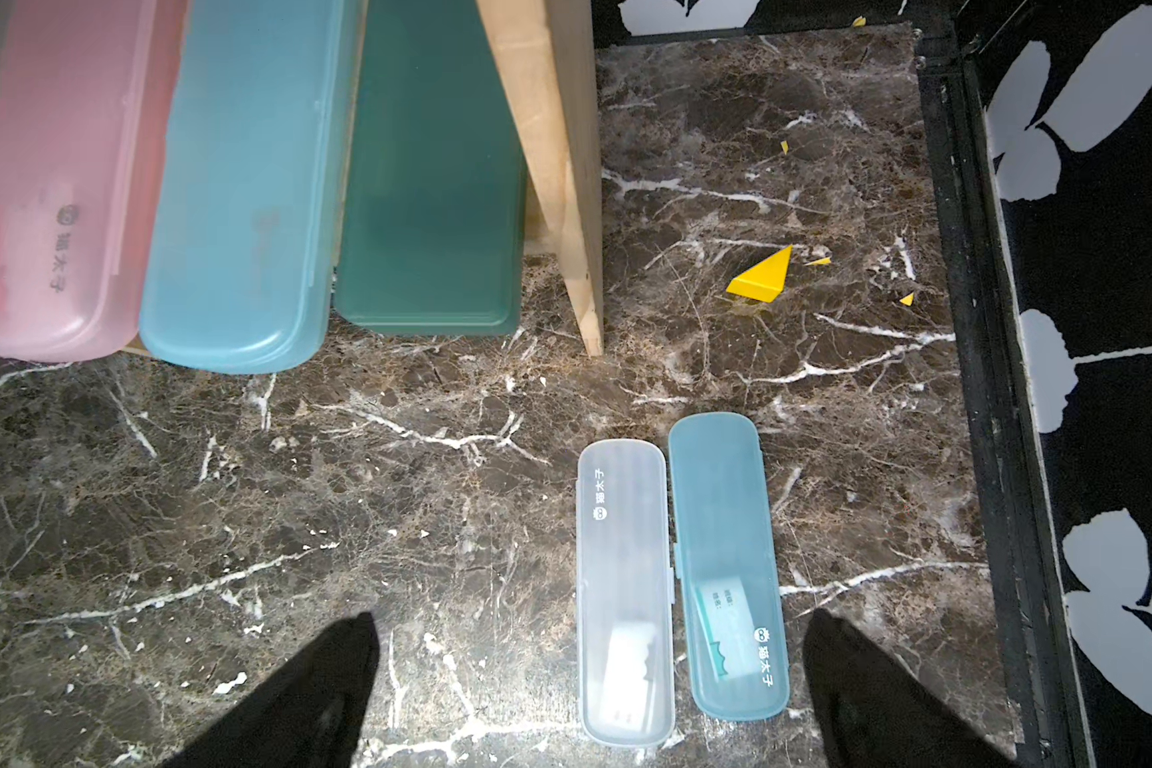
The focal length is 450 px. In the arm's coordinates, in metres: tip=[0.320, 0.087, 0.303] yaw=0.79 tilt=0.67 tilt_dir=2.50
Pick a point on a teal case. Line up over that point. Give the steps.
Teal case: pixel (725, 561)
Where the gripper would land: (623, 519)
Gap right in the image ≈ 0.080 m
Gap up in the image ≈ -0.030 m
Image right, in the arm's axes = (cos(yaw), sin(yaw)) = (cos(0.79), sin(0.79)) = (0.704, 0.710)
Image up, in the arm's axes = (-sin(yaw), cos(yaw)) = (-0.710, 0.704)
Move = gap right · image right + gap up · image up = 0.080 · (0.704, 0.710) + (-0.030) · (-0.710, 0.704) = (0.078, 0.036) m
Goal = tip + move = (0.320, 0.087) + (0.078, 0.036) = (0.398, 0.123) m
Length of the move = √(0.078² + 0.036²) = 0.086 m
Lined up before moving (within 0.02 m)? 0.086 ≥ 0.02, so no
